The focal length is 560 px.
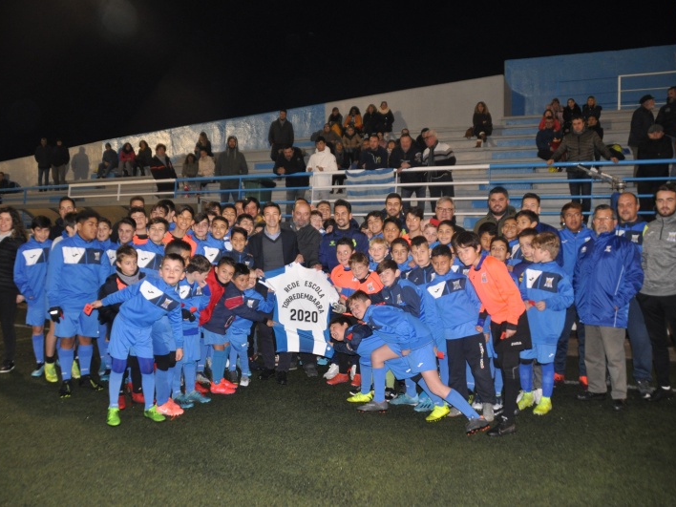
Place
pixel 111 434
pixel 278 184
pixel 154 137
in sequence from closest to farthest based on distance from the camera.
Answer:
pixel 111 434, pixel 278 184, pixel 154 137

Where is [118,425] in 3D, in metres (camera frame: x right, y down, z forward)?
(-2.03, 1.59, 5.18)

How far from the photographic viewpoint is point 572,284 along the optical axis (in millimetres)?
6243

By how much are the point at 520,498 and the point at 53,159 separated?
1889cm

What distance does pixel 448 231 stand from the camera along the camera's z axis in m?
6.29

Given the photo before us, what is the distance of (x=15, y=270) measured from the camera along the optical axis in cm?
688

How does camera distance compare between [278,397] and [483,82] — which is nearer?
[278,397]

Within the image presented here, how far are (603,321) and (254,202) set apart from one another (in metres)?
5.14

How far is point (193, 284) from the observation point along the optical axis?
5989 mm

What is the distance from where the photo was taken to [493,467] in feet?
13.9

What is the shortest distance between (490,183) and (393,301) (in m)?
5.42

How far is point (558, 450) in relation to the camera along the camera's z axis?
180 inches

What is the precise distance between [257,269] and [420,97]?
1160cm

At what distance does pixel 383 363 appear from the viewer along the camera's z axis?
227 inches

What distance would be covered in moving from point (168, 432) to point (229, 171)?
956cm

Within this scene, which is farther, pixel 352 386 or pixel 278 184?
pixel 278 184

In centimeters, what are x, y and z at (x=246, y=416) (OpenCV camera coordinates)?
(-88, 157, 542)

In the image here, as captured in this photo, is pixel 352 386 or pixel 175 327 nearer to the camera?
pixel 175 327

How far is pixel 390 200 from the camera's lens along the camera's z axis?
7.75 m

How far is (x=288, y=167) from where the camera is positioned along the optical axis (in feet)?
40.5

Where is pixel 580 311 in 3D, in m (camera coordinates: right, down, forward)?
(2.56, 0.61, 5.98)

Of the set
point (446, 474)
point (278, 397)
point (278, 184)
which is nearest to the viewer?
point (446, 474)

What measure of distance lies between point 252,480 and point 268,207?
385 cm
